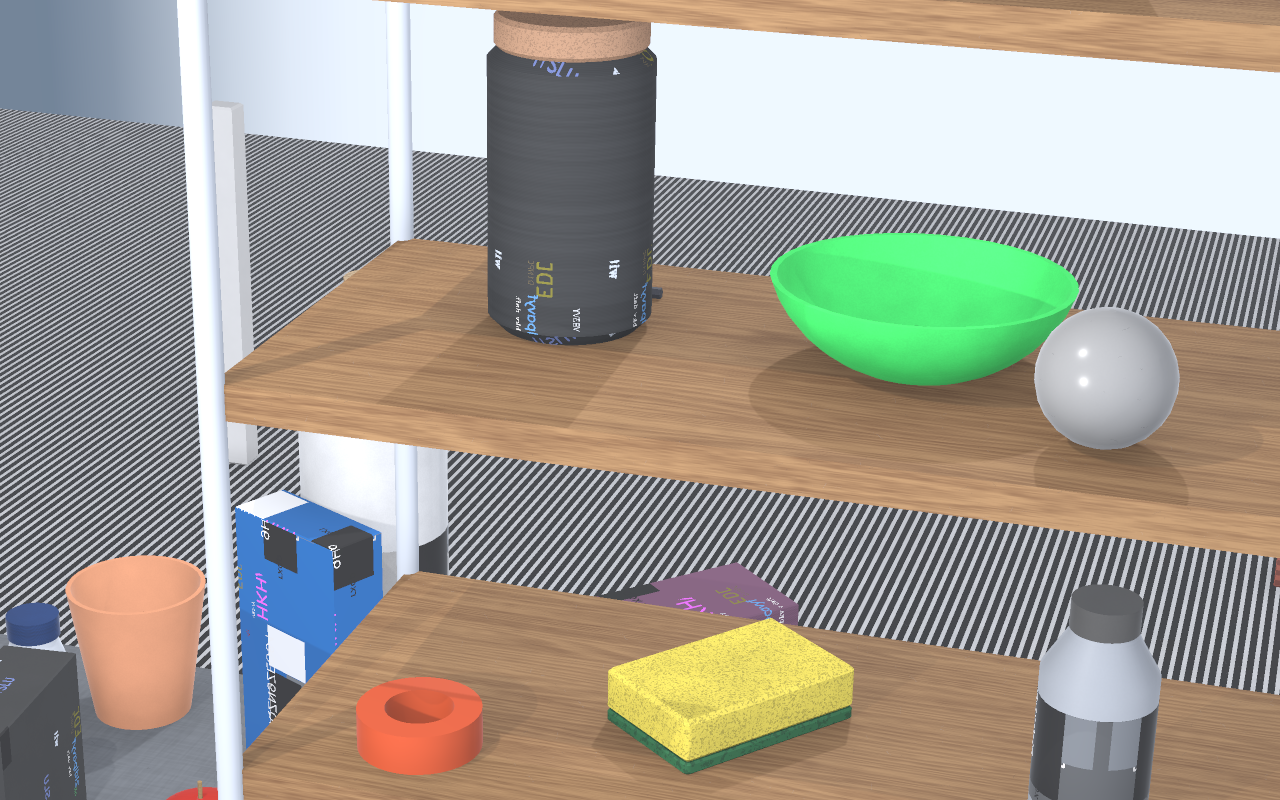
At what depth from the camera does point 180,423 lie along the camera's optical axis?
14.281 ft

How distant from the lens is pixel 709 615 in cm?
122.4

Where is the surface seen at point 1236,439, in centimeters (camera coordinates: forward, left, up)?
(96.7, -24.2, -1.6)

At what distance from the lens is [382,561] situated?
139.9cm

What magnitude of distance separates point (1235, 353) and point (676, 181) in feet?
16.025

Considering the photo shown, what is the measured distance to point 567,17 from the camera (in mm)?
1022

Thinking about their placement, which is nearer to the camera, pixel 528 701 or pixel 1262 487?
pixel 1262 487

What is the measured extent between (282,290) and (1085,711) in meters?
4.203

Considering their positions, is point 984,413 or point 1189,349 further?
point 1189,349

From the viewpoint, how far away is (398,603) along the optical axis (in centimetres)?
123.0

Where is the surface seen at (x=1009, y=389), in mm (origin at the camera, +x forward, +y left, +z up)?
(1015, -158, 4)

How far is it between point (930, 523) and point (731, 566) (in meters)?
2.619

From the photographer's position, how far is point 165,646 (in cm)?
148.7

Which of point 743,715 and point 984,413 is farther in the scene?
point 743,715

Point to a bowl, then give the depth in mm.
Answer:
(922, 297), 1085 mm

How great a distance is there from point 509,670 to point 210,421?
0.233 m

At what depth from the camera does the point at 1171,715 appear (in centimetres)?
113.3

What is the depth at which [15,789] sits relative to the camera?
115.0 cm
